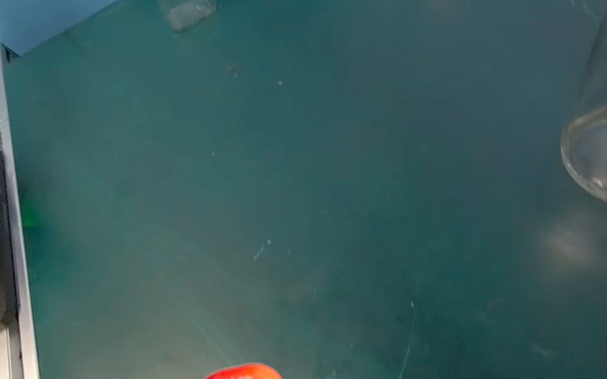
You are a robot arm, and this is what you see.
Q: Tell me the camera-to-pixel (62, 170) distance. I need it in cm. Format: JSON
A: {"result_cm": 37.3}
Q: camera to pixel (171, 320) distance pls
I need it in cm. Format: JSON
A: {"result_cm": 26.5}
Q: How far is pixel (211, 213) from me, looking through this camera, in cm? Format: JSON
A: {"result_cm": 30.9}
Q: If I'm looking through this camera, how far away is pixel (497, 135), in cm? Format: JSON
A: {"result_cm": 29.9}
